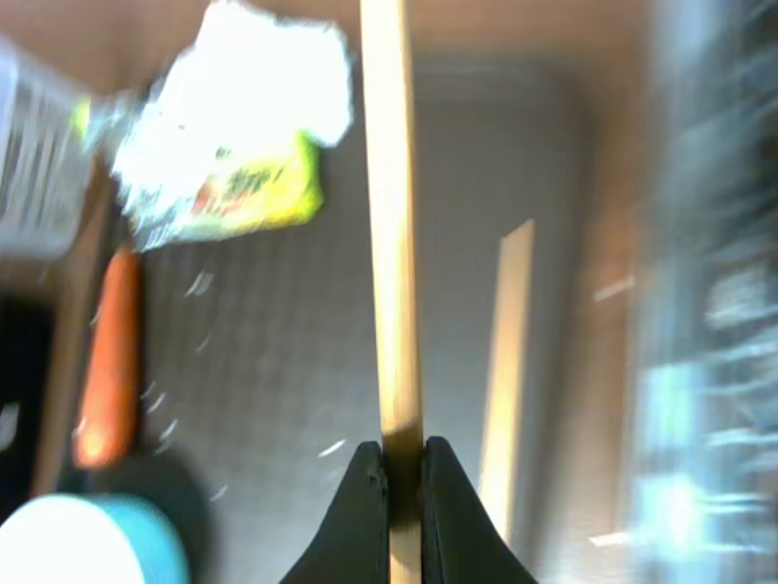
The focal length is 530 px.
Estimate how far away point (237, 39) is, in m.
0.307
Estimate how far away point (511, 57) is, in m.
0.294
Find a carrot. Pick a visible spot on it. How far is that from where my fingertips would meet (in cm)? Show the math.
Where the fingertips would meet: pixel (408, 482), depth ≈ 9.5 cm
Carrot: pixel (107, 420), depth ≈ 31.2 cm
Ahead = object depth − fingertip depth = 31.2 − 9.5 = 21.7 cm
Right of the fingertips ≈ -18.0 cm
Down from the fingertips ≈ 4.4 cm
Total distance = √(ahead² + right² + down²) = √(21.7² + (-18.0)² + 4.4²) = 28.5 cm
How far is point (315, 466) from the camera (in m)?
0.295
